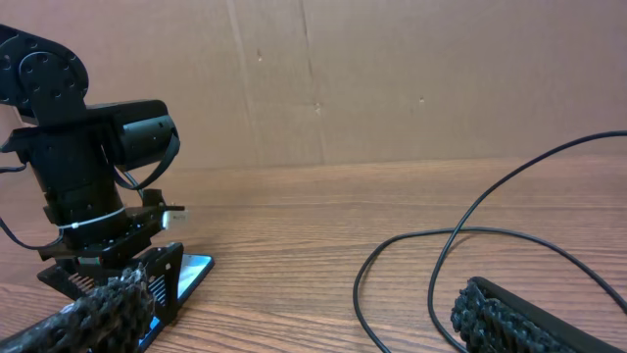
Say how far the surface at (309, 233) is from the surface at (283, 134).
[1] 9.3 centimeters
[2] 27.1 centimeters
[3] 46.1 centimeters
[4] 15.9 centimeters
[2]
Is the surface at (309, 233) nearer the camera than the surface at (160, 106) is?
[1] No
[2] Yes
[1]
how far away is the surface at (36, 123) from the surface at (160, 106)
[1] 10.8 centimeters
[2] 5.1 centimeters
[3] 22.8 centimeters
[4] 2.4 centimeters
[1]
